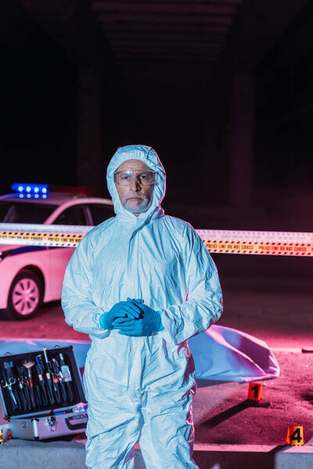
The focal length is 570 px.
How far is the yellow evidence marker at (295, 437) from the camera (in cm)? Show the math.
Opposite edges: (294, 425), (294, 446)
Real size across the line of sight ≈ 13.4 cm
Size in pixels = 446 − 425 = 21 px
Distance = focal length × real size ÷ size in pixels = 570 × 13.4 ÷ 21 = 363.7 cm
